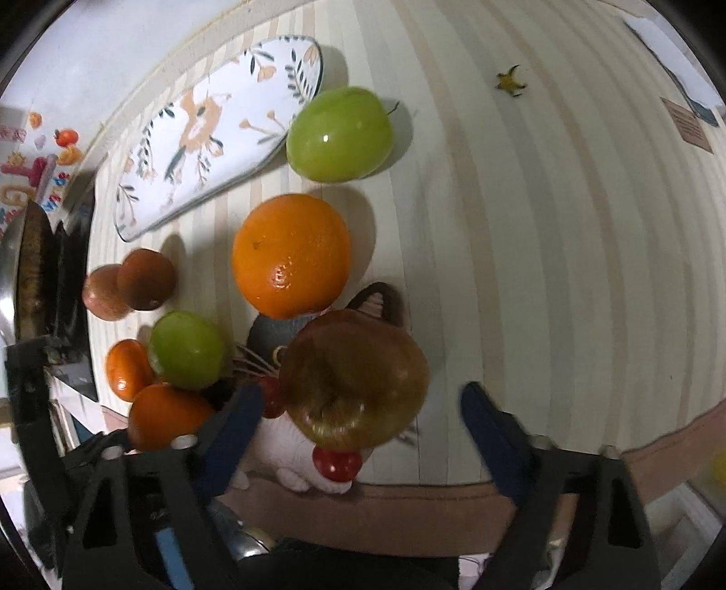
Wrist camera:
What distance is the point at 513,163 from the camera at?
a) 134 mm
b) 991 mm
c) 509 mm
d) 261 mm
a

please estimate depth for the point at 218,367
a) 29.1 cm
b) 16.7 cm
b

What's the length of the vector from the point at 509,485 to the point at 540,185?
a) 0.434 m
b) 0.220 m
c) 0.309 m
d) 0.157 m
d

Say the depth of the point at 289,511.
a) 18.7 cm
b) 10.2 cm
a

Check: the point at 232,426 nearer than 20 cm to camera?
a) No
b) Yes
b

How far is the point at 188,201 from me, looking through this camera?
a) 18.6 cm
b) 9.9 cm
a

